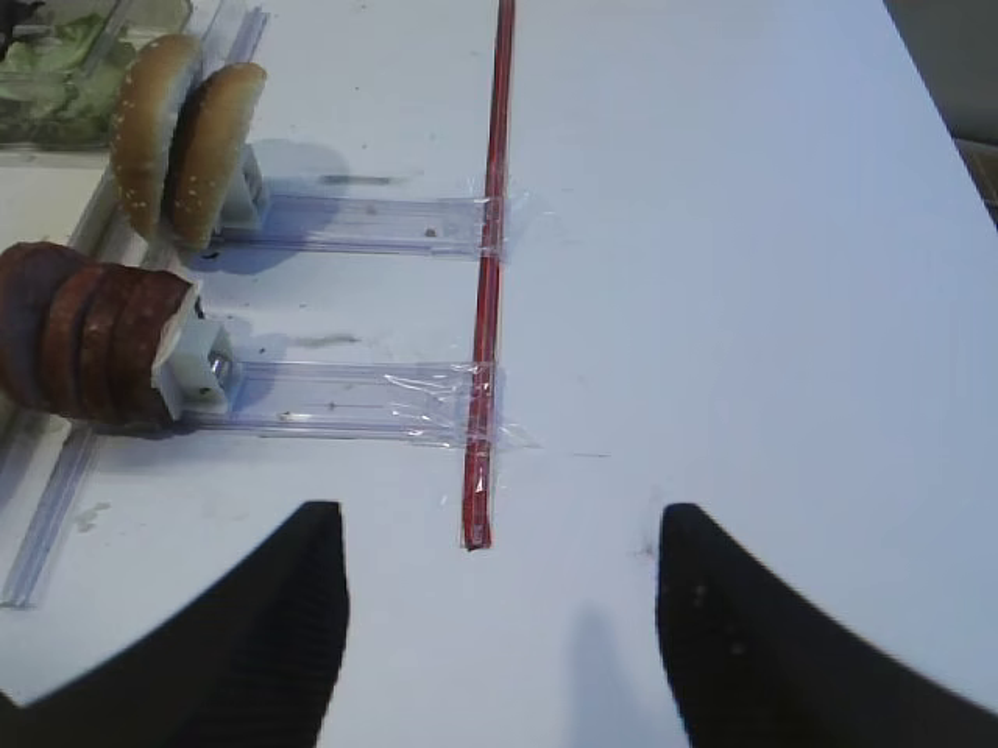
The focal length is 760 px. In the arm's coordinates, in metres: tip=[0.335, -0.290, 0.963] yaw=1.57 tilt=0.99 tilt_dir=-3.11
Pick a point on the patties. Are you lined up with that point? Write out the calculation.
Patties: at (86, 348)
Going straight down, the gripper lands at: (524, 738)
Offset right in the image: about -0.158 m
Offset up in the image: about 0.122 m
Image right, in the arm's axes = (cos(yaw), sin(yaw)) = (cos(1.57), sin(1.57)) = (0.001, 1.000)
Image up, in the arm's axes = (-sin(yaw), cos(yaw)) = (-1.000, 0.001)
Move = offset right * image right + offset up * image up = -0.158 * (0.001, 1.000) + 0.122 * (-1.000, 0.001) = (-0.122, -0.158) m
Target = tip + move = (0.335, -0.290) + (-0.122, -0.158) = (0.213, -0.448) m
Length of the move = sqrt((-0.122)^2 + (-0.158)^2) = 0.200 m
Lined up (within 0.02 m)? 0.200 >= 0.02, so no
